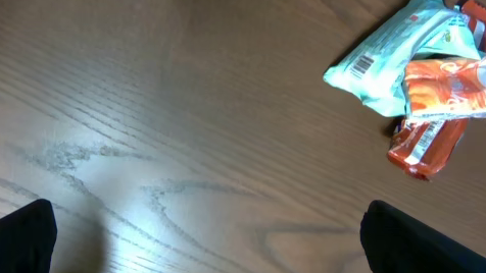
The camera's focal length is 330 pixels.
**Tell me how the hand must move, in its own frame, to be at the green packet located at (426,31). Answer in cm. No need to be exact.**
right 17 centimeters, up 1 centimeter, forward 19 centimeters

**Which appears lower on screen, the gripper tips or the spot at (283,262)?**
the spot at (283,262)

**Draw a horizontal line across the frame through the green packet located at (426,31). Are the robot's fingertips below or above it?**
below

